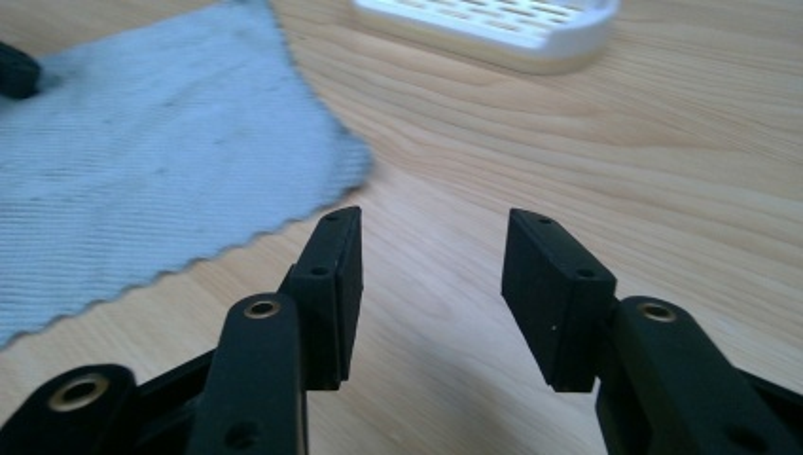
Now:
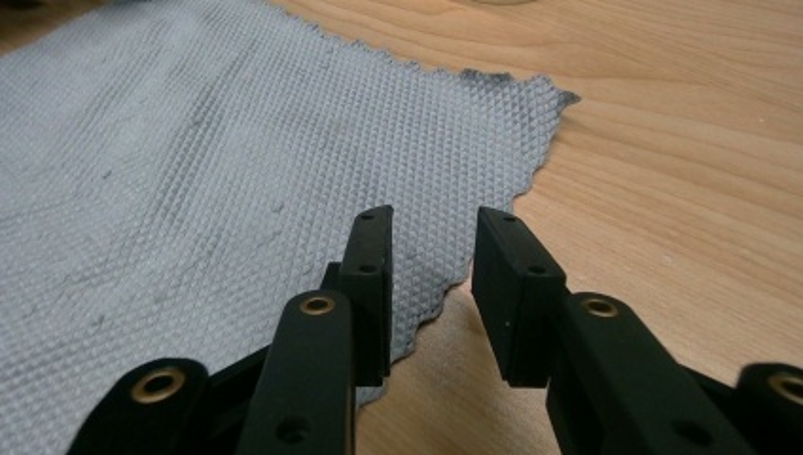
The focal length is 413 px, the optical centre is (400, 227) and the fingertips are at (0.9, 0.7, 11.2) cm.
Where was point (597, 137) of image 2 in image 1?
[646, 204]
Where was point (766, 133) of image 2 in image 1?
out of view
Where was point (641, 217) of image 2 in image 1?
[694, 282]
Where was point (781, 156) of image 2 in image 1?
out of view
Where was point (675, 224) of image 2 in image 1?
[730, 291]
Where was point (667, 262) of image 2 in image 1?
[724, 328]
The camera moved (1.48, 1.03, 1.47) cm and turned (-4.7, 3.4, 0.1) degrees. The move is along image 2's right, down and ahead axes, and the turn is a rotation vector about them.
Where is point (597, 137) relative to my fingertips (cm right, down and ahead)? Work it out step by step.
In image 1: (646, 204)
Lens distortion: small
Without the rotation = (646, 204) rotated by (4.7, -3.4, -0.1) degrees = (616, 171)
Shift in y = 171 - 137 = 34 px
Pixels from centre = 171 - 227 = -56 px
Depth = (focal length * move down - pixels from centre * move ahead) / shift = (413 * 1.03 - (-56) * 1.47) / 34 = (425.39 - (-82.32)) / 34 = 507.71 / 34 = 14.9 cm
Right of the camera = (x - centre x) * depth / focal length = (597 - 400) * 14.9 / 413 = 7.1 cm
Down from the camera = (y - centre y) * depth / focal length = (137 - 227) * 14.9 / 413 = -3.2 cm
Offset = (right, down, depth) - fingertips = (7.1, -3.2, 14.9) - (0.9, 0.7, 11.2) = (6.2, -3.9, 3.7) cm
Between the fingers? no
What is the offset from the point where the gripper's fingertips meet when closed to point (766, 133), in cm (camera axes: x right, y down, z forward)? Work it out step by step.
In image 1: out of view, so can't triangulate
Depth by eye ≈ 14.5 cm
Right of the camera ≈ 13.0 cm
Down from the camera ≈ -3.3 cm
Offset = (right, down, depth) - fingertips = (13.0, -3.3, 14.5) - (0.9, 0.7, 11.2) = (12.1, -4.0, 3.3) cm
Between the fingers? no
